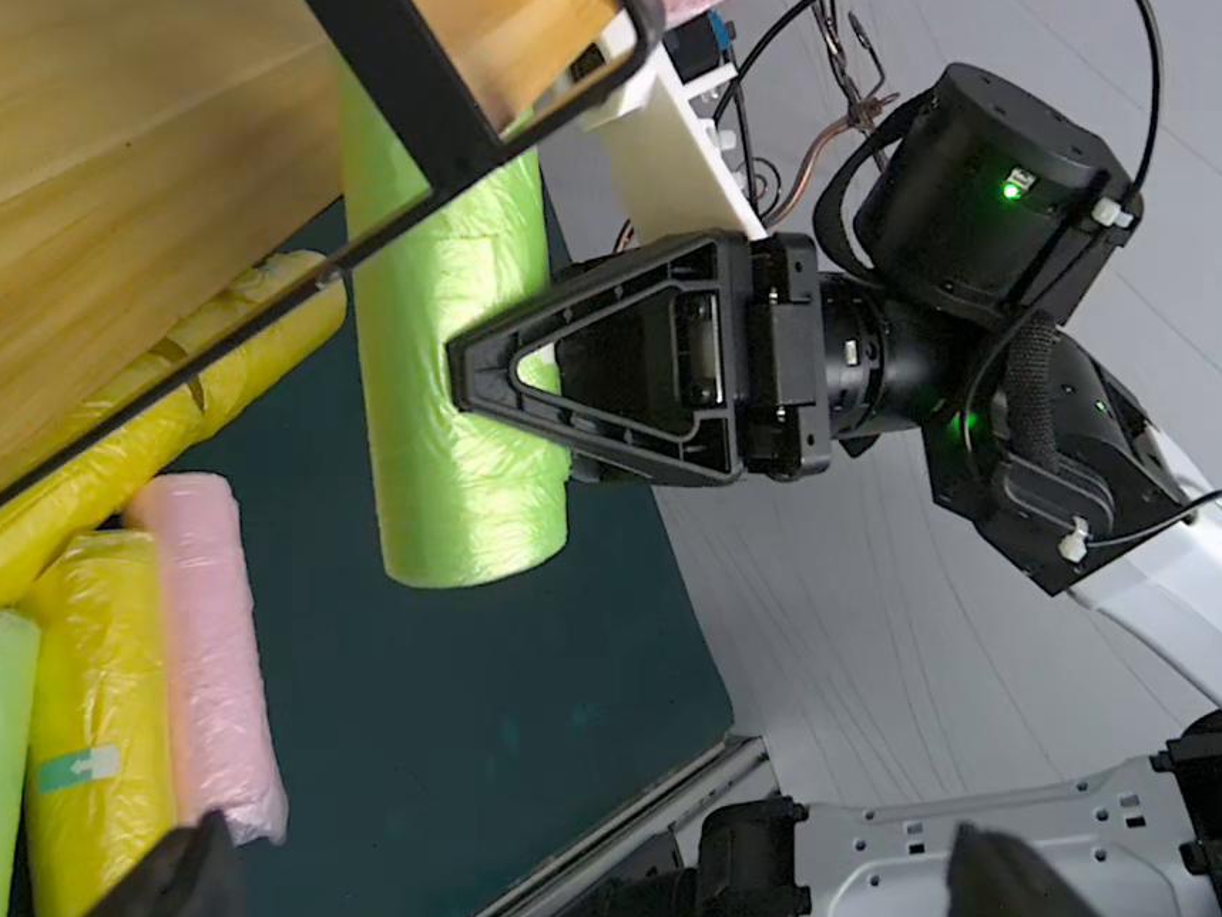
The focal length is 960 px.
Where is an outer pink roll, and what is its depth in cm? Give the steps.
Location: (227, 768)
Edges: (175, 475), (237, 838)
Span in the image = √((237 − 175)² + (838 − 475)²) = 368 px
Physical span ≈ 14.5 cm
Depth = focal length × physical span / span in the image = 960 × 14.5 / 368 = 37.8 cm
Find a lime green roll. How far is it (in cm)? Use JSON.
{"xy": [473, 476], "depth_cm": 21.9}
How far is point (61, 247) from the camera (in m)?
0.264
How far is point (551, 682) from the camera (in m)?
0.656
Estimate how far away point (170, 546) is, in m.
0.409
